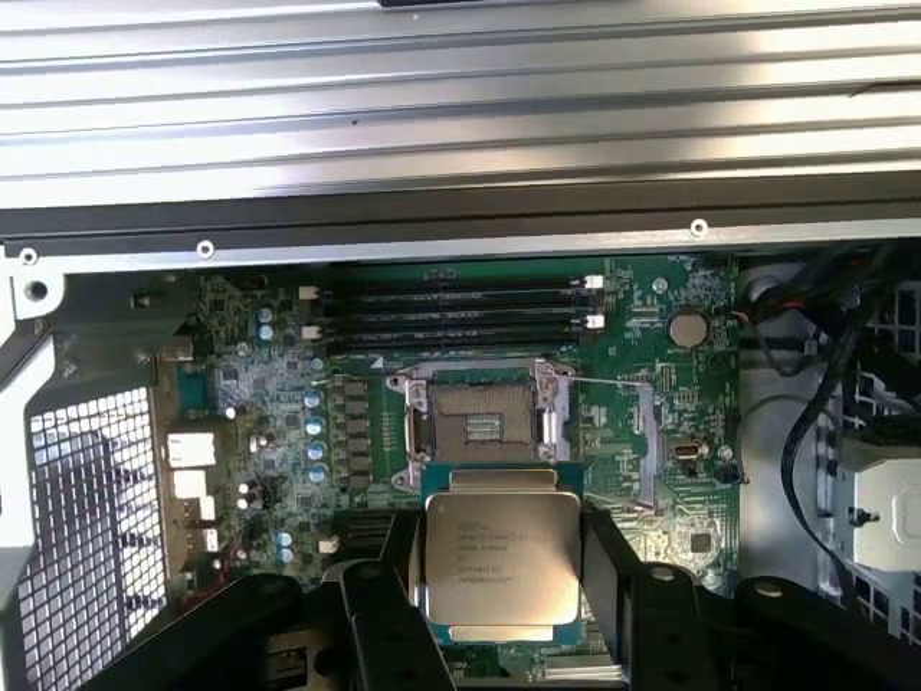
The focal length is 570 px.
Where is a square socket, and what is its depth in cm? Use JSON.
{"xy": [481, 421], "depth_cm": 30.9}
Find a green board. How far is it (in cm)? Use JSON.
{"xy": [648, 359], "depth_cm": 31.3}
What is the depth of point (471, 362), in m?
0.311
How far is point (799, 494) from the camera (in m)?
0.333
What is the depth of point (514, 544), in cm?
14.5
